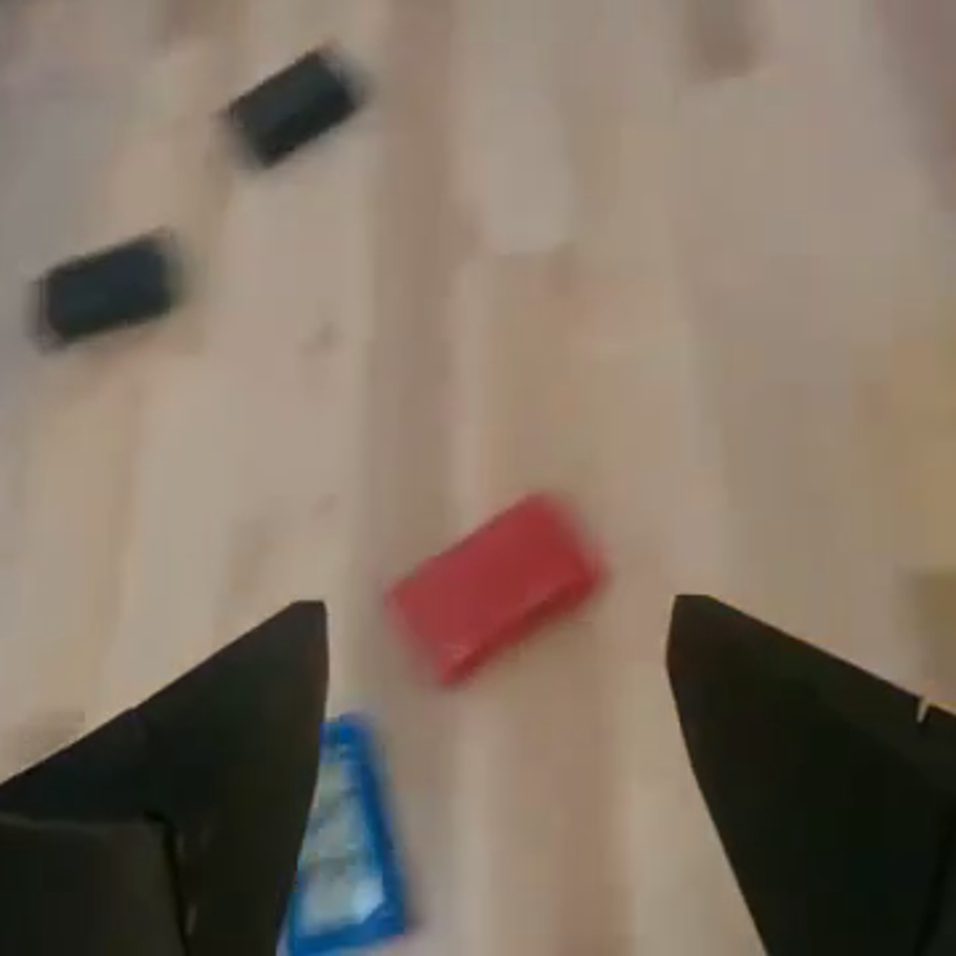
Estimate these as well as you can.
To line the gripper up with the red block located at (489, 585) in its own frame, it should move 0.8cm right and 6.6cm down.
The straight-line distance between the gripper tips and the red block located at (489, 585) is 16.1cm.
